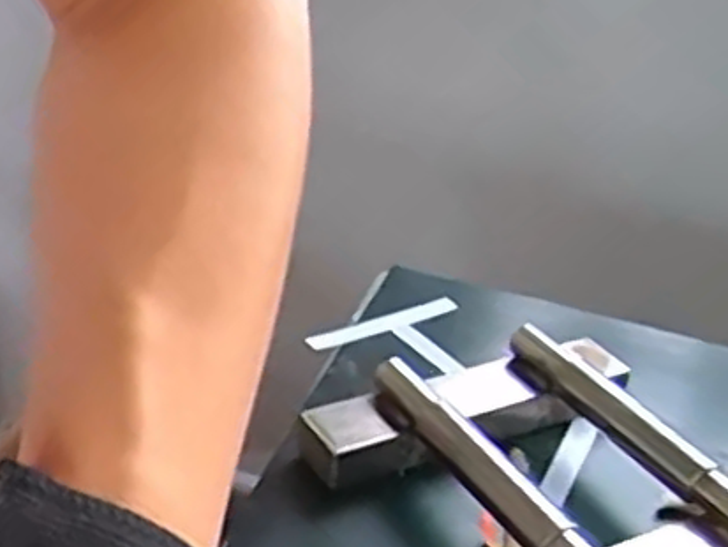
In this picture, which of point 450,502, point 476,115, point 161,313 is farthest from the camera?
point 476,115

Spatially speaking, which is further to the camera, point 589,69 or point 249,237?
point 589,69

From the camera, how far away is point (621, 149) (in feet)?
4.907

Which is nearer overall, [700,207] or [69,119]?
[69,119]

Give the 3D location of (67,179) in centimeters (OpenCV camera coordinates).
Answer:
(-7.2, -2.3, 24.6)

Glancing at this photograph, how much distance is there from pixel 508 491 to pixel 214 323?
0.306m

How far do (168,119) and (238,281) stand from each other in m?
0.042

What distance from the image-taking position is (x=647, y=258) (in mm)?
1514

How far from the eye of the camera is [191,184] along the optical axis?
0.218m

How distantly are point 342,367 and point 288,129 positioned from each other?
0.398 meters

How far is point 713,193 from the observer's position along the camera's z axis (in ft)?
4.702

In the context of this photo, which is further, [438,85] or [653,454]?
[438,85]

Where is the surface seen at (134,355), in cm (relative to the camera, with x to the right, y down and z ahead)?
(-4.5, 1.6, 20.1)

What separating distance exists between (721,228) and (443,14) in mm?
515

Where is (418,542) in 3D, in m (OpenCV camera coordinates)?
(0.026, 0.135, 0.533)

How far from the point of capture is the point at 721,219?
4.732ft

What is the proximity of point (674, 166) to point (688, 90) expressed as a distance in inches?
4.69

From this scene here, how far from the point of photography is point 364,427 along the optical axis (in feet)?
1.758

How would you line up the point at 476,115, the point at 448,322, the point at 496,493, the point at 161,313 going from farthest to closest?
1. the point at 476,115
2. the point at 448,322
3. the point at 496,493
4. the point at 161,313

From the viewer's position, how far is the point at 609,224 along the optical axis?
5.133ft

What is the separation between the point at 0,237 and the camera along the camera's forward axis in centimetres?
138.8

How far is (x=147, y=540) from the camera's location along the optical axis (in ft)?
0.602

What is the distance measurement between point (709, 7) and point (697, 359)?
68.6cm
